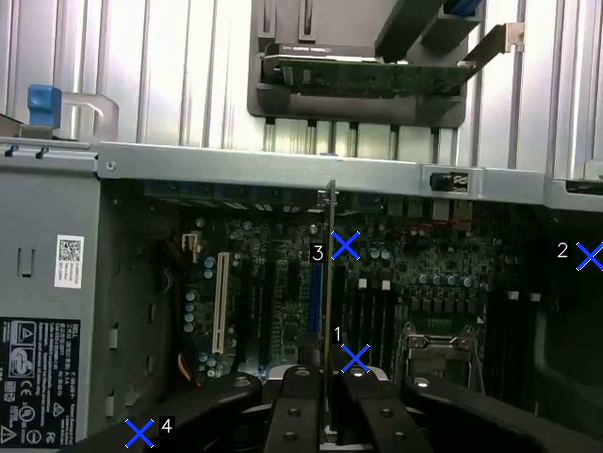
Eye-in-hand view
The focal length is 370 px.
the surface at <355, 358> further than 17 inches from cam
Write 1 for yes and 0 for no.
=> 0
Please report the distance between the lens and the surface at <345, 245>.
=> about 13.3 inches
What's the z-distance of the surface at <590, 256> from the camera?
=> about 11.4 inches
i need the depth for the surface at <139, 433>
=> about 3.0 inches
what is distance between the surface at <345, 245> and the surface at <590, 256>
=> about 7.7 inches
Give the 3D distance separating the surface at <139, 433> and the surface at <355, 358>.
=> about 11.0 inches
